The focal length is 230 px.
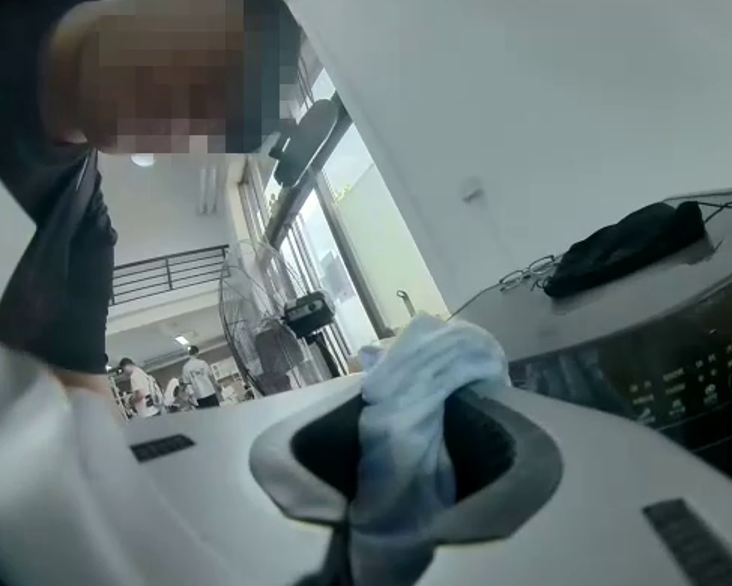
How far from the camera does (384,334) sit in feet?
6.356

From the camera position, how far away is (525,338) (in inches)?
7.67

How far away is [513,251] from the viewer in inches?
29.48

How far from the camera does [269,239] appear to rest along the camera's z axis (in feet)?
10.763

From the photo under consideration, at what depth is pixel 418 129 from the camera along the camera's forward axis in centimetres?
87.3

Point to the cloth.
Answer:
(417, 394)

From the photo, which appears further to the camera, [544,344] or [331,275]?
[331,275]

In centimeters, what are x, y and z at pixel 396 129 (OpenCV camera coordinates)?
(12.8, -81.9, 95.9)

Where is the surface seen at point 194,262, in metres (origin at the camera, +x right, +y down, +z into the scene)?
(-3.658, -0.544, 4.341)

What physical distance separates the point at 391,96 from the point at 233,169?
4.096 metres

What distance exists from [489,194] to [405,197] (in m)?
0.432

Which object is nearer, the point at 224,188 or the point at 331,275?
the point at 331,275

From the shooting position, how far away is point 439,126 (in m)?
0.793

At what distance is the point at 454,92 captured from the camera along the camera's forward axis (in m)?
0.682

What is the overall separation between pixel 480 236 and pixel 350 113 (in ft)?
3.562

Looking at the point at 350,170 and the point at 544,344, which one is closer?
the point at 544,344

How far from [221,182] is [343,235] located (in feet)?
12.917

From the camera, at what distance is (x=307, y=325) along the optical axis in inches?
35.75
